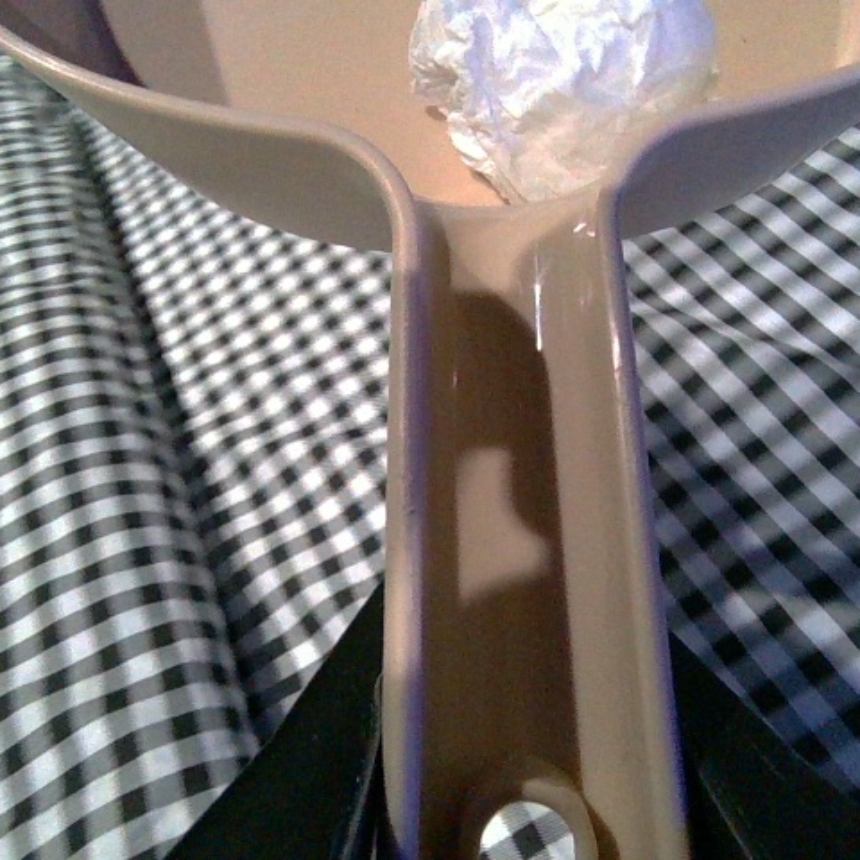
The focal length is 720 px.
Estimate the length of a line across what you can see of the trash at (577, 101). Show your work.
True span ≈ 5.8 cm
Edge pixels: (425, 101), (690, 101)
Span in the image = 690 - 425 = 265 px
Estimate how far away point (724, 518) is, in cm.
28.8
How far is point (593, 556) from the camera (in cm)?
8.2
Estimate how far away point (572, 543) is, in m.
0.09
